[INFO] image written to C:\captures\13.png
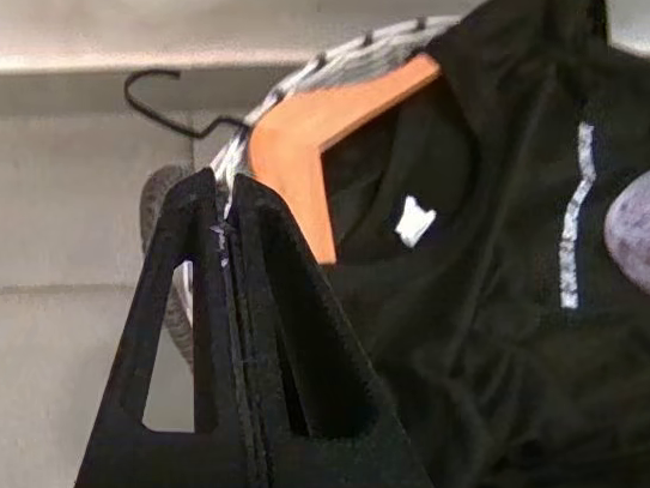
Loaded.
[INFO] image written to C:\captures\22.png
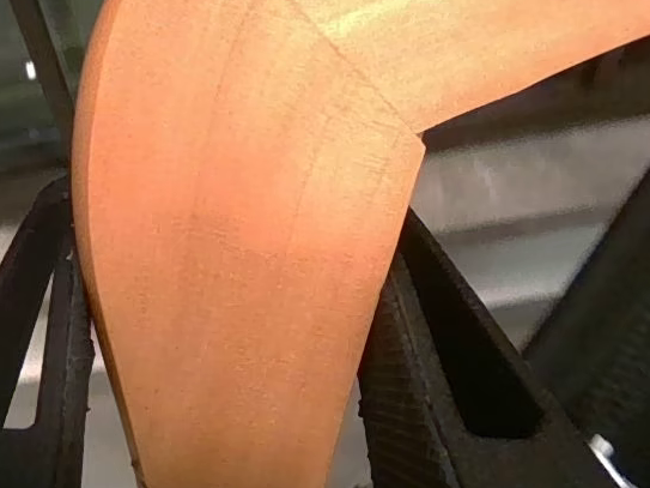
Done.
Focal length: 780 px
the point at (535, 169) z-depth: 856 millimetres
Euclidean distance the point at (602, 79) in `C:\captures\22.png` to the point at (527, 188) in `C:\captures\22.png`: 123 millimetres
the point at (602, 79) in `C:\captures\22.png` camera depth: 813 millimetres
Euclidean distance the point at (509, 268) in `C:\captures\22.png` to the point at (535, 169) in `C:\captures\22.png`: 107 millimetres
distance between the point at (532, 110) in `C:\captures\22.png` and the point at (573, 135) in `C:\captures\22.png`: 46 millimetres
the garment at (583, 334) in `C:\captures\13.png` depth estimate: 453 millimetres
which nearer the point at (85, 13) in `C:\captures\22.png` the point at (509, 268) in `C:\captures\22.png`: the point at (85, 13) in `C:\captures\22.png`
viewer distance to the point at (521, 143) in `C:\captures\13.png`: 504 millimetres
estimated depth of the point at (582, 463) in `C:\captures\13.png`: 425 millimetres
